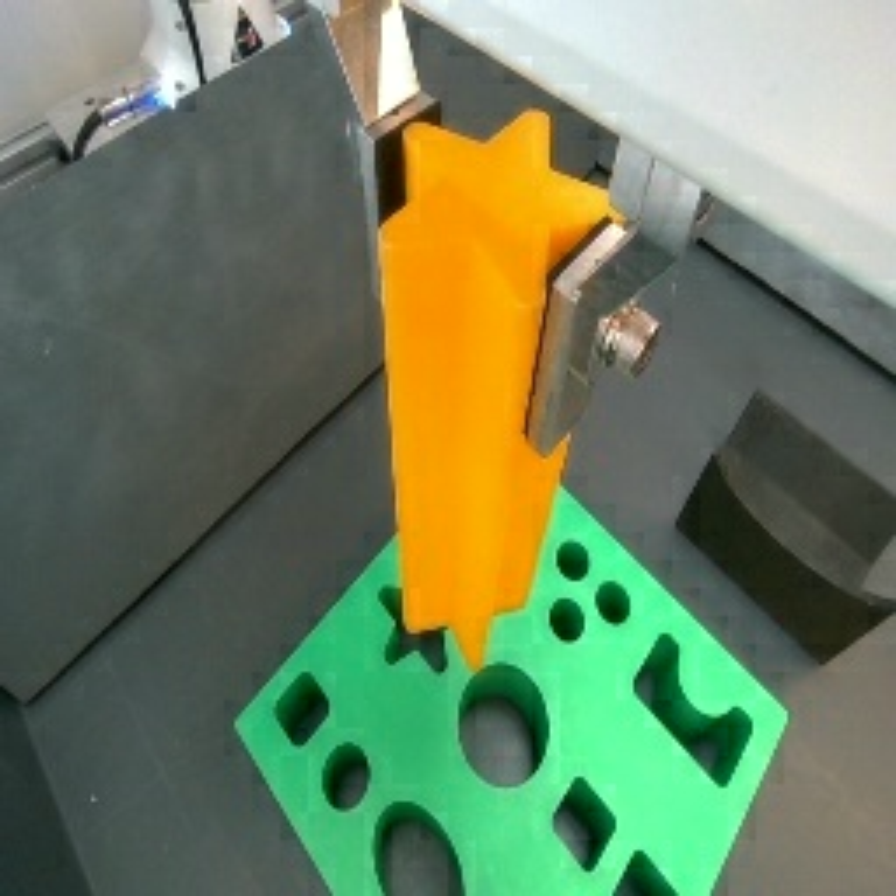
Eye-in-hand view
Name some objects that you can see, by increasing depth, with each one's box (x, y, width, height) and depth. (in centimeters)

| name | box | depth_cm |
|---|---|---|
| green shape sorting board | [238, 494, 550, 402] | 30.7 |
| black curved block | [679, 392, 217, 270] | 41.5 |

